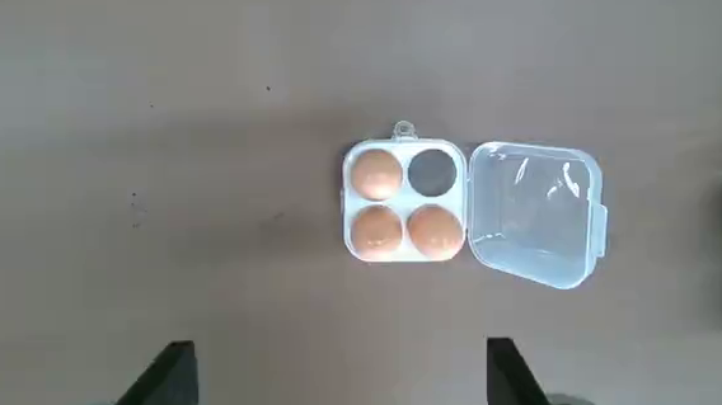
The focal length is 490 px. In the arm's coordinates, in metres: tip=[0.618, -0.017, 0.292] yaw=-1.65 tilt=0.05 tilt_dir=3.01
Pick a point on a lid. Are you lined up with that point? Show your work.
Lid: at (537, 212)
Going straight down, the gripper lands at: (363, 191)
Error right in the image ≈ 0.136 m
Error up in the image ≈ -0.017 m
Image right, in the arm's axes = (cos(yaw), sin(yaw)) = (cos(-1.65), sin(-1.65)) = (-0.079, -0.997)
Image up, in the arm's axes = (-sin(yaw), cos(yaw)) = (0.997, -0.079)
Move = error right × image right + error up × image up = 0.136 × (-0.079, -0.997) + (-0.017) × (0.997, -0.079) = (-0.028, -0.134) m
New position = tip + move = (0.618, -0.017) + (-0.028, -0.134) = (0.590, -0.151) m
Length of the move = √((-0.028)² + (-0.134)²) = 0.137 m
Lined up (within 0.02 m)? 0.137 ≥ 0.02, so no
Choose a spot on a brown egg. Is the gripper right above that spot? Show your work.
Brown egg: at (435, 230)
Going straight down, the gripper lands at: (363, 191)
Error right in the image ≈ 0.057 m
Error up in the image ≈ -0.034 m
Image right, in the arm's axes = (cos(yaw), sin(yaw)) = (cos(-1.65), sin(-1.65)) = (-0.079, -0.997)
Image up, in the arm's axes = (-sin(yaw), cos(yaw)) = (0.997, -0.079)
Move = error right × image right + error up × image up = 0.057 × (-0.079, -0.997) + (-0.034) × (0.997, -0.079) = (-0.038, -0.054) m
New position = tip + move = (0.618, -0.017) + (-0.038, -0.054) = (0.580, -0.071) m
Length of the move = √((-0.038)² + (-0.054)²) = 0.066 m
Lined up (within 0.02 m)? 0.066 ≥ 0.02, so no
